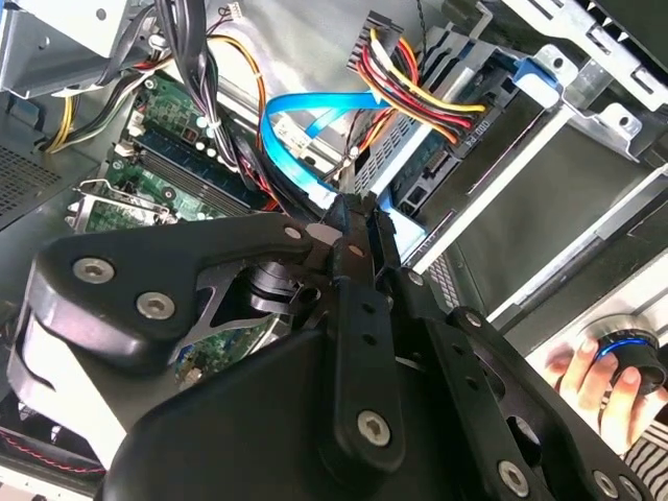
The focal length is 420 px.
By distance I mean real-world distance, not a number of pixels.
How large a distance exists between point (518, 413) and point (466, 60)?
0.468 feet

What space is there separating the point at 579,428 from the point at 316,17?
0.927 ft

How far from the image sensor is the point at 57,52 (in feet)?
0.600

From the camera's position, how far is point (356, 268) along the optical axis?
113 millimetres

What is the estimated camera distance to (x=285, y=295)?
0.370 ft

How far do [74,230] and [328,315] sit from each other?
12.43 inches

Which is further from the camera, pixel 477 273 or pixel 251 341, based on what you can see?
pixel 251 341

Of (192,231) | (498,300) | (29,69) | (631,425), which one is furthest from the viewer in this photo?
(631,425)

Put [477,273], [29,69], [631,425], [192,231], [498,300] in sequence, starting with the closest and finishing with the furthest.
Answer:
[192,231]
[29,69]
[498,300]
[477,273]
[631,425]

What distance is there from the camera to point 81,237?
75 millimetres

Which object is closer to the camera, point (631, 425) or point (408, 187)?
point (408, 187)

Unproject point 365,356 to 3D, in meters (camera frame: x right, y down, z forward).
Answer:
(0.006, 0.020, 0.077)

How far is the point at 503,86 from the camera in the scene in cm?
15.5

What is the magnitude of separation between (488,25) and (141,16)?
0.545 feet

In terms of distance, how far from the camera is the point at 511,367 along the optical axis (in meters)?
0.104

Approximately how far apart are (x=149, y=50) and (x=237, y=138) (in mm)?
83

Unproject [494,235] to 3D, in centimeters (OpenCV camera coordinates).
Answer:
(10.6, -0.9, 26.9)

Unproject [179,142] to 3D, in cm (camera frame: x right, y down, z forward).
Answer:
(-11.4, -7.9, 30.8)

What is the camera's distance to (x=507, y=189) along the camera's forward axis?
0.281 meters

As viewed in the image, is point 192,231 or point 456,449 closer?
point 456,449

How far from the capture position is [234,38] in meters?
0.271

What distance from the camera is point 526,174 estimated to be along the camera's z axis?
0.878 ft
